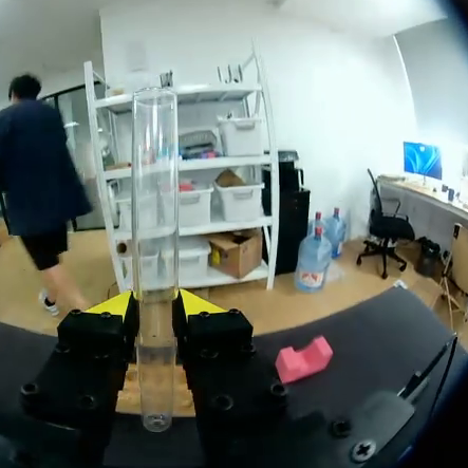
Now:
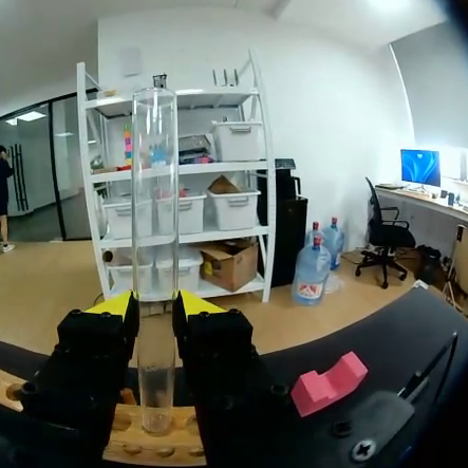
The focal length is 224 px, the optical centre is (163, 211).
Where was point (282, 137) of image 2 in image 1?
[286, 130]
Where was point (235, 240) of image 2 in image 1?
[241, 230]
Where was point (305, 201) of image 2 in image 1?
[308, 192]
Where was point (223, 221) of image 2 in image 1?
[229, 213]
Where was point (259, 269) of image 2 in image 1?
[263, 258]
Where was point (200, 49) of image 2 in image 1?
[204, 43]
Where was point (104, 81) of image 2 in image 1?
[110, 76]
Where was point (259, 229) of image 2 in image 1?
[263, 220]
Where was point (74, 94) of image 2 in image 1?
[80, 87]
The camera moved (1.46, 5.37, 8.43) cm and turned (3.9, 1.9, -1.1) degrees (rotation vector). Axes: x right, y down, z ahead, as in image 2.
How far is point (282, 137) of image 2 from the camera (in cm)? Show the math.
Match in image 1: (286, 130)
Lens distortion: too large to triangulate
Depth ≈ 164.5 cm
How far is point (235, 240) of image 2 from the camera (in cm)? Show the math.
Match in image 1: (241, 230)
Lens distortion: small
With the camera's turn undone = (241, 230) rotated by (-3.9, -1.9, 1.1) degrees = (233, 247)
Shift in y = 247 − 240 = 7 px, too small to triangulate
Depth ≈ 154.8 cm
